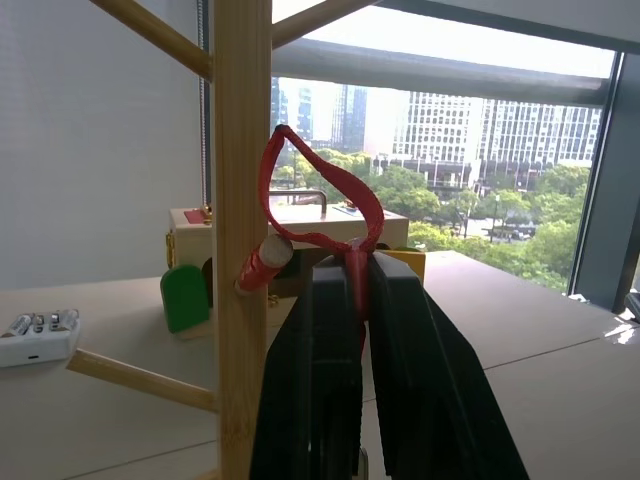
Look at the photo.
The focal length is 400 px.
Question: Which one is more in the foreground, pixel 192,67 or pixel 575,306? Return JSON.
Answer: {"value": "pixel 192,67"}

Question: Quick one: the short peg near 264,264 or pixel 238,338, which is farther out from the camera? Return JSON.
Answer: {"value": "pixel 238,338"}

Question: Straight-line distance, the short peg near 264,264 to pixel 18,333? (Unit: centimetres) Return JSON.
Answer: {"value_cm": 41.5}

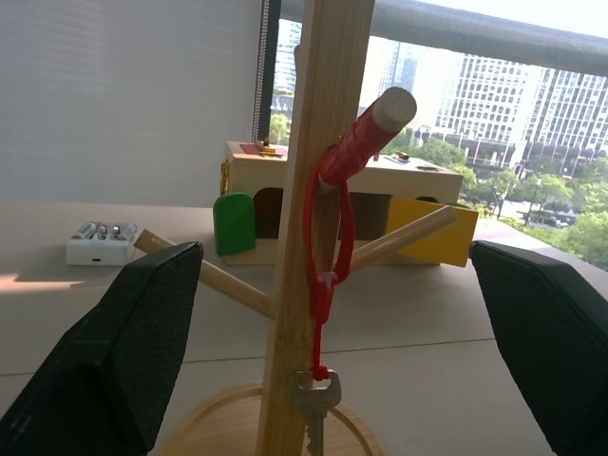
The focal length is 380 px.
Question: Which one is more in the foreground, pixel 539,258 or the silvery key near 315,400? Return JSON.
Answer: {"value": "pixel 539,258"}

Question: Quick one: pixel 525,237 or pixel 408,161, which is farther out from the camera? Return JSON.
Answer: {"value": "pixel 525,237"}

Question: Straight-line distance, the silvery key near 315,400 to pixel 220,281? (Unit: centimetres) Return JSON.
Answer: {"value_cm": 6.9}

